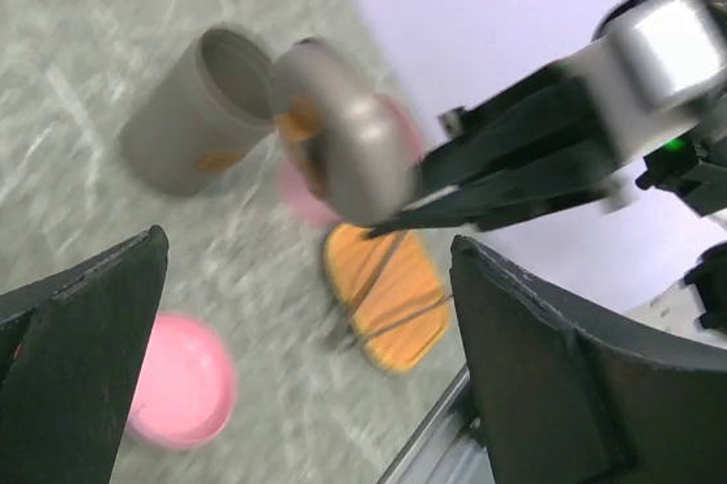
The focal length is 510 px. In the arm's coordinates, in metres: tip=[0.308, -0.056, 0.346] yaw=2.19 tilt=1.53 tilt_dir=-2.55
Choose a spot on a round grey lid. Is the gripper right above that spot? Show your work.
Round grey lid: at (342, 135)
Where the gripper would land: (17, 420)
Gap right in the image: about 0.042 m
Gap up in the image: about 0.088 m
Image right, in the arm's axes = (cos(yaw), sin(yaw)) = (cos(2.19), sin(2.19)) = (-0.580, 0.814)
Image up, in the arm's axes = (-sin(yaw), cos(yaw)) = (-0.814, -0.580)
Move = gap right * image right + gap up * image up = 0.042 * (-0.580, 0.814) + 0.088 * (-0.814, -0.580) = (-0.096, -0.017) m
Goal = tip + move = (0.308, -0.056) + (-0.096, -0.017) = (0.212, -0.073) m
Length of the move = sqrt((-0.096)^2 + (-0.017)^2) = 0.097 m
Lined up (within 0.02 m)? 0.097 >= 0.02, so no
